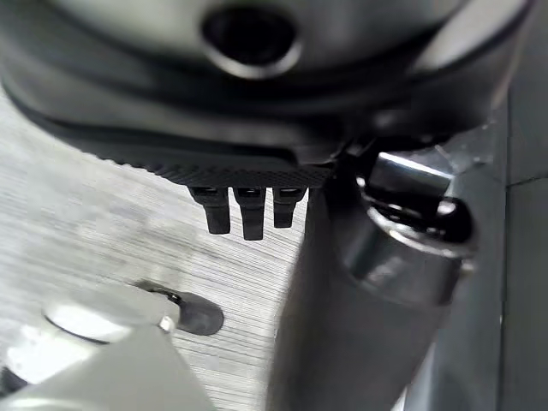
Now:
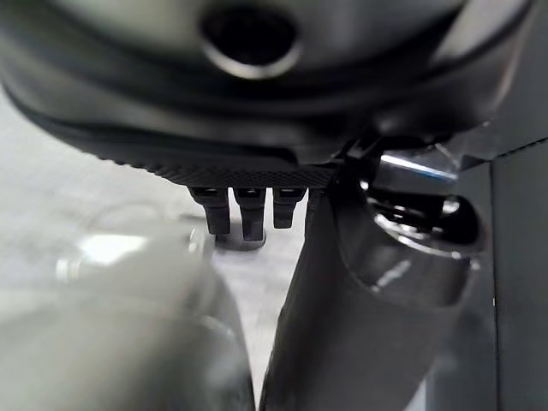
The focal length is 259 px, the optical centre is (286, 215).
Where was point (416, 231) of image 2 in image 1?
on the gripper
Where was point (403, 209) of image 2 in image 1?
on the gripper
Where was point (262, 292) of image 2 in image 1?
[278, 265]
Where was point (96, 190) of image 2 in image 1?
hidden
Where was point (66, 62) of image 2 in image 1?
on the gripper
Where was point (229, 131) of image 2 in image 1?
on the gripper
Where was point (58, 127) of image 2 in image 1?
on the gripper
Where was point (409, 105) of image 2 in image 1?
on the gripper
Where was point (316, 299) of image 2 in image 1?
on the gripper
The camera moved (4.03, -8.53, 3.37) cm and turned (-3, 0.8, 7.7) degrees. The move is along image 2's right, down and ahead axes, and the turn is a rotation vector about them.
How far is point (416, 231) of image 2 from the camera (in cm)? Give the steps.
In image 1: it moves with the camera, so can't triangulate
Estimated depth ≈ 5.7 cm
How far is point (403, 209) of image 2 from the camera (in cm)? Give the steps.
In image 1: it moves with the camera, so can't triangulate
Estimated depth ≈ 6.1 cm
